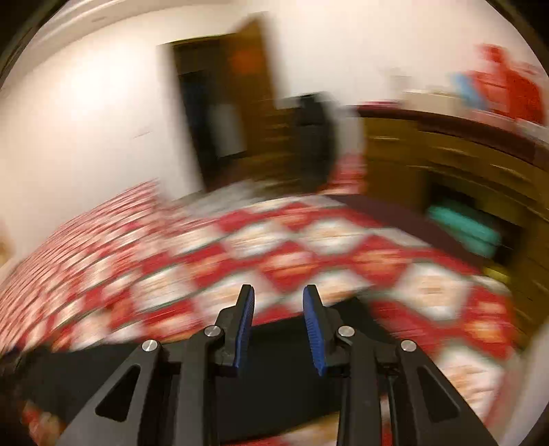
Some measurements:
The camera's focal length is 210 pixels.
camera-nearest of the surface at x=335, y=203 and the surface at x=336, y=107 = surface at x=335, y=203
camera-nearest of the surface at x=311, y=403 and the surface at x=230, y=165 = surface at x=311, y=403
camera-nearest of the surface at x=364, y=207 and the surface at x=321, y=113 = surface at x=364, y=207
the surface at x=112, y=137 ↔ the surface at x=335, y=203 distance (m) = 2.4
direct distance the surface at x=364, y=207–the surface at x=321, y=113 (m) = 1.3
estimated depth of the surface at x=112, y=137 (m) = 1.5
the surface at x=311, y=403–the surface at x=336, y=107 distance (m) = 1.7
